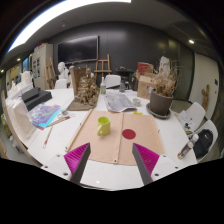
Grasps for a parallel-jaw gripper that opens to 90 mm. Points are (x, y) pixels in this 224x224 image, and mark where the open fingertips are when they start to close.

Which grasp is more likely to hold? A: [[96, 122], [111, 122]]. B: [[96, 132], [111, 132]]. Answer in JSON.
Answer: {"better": "A", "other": "slips"}

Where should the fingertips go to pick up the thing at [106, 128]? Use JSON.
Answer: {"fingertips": [[96, 125], [111, 125]]}

